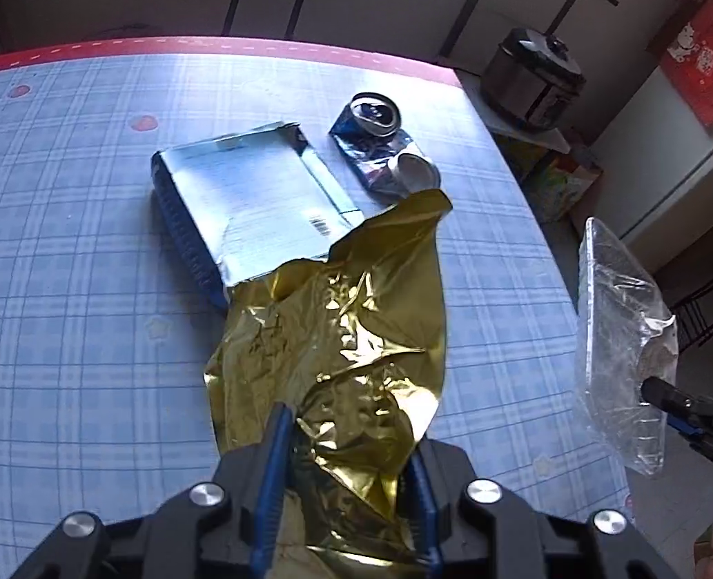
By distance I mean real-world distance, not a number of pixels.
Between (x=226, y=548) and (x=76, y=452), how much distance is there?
0.20 meters

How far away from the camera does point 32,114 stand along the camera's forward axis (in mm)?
305

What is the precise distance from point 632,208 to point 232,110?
5.159 feet

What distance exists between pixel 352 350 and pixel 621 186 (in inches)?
68.94

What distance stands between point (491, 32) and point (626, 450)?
141.9 cm

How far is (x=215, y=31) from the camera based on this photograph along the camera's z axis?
103.9cm

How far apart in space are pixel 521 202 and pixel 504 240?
7.4cm

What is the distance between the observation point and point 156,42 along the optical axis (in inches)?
16.07

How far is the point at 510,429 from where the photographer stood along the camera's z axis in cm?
29.2

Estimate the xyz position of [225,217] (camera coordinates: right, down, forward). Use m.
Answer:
(-0.089, -0.049, 0.276)

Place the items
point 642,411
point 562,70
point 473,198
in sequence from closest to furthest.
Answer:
point 642,411 → point 473,198 → point 562,70

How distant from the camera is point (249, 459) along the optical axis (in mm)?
91

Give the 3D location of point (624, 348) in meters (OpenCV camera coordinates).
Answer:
(0.186, 0.038, 0.249)

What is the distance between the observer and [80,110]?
0.32 m

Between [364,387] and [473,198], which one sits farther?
[473,198]

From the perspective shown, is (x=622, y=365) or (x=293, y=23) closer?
(x=622, y=365)

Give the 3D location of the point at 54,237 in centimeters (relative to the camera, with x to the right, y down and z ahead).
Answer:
(-22.4, -4.2, 25.7)

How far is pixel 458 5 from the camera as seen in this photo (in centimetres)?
110.8

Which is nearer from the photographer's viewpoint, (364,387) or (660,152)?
(364,387)

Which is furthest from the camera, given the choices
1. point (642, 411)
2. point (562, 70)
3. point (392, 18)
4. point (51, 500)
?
point (392, 18)

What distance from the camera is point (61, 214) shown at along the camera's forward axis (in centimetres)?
26.8

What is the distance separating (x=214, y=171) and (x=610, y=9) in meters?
1.62

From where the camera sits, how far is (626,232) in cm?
142.0
